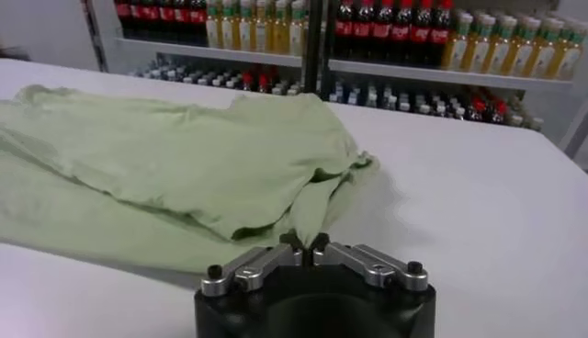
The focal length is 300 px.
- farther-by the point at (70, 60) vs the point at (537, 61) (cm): 114.9
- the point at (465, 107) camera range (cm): 127.8
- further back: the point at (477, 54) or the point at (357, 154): point at (477, 54)
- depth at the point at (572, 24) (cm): 105.1
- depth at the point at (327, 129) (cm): 46.2
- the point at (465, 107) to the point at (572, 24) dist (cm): 41.3
